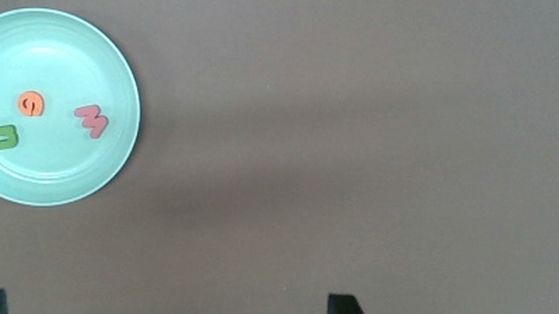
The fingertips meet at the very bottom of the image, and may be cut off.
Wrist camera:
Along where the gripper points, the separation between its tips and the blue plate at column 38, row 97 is 39.3 cm.
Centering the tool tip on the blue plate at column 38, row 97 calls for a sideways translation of 15.8 cm to the left.
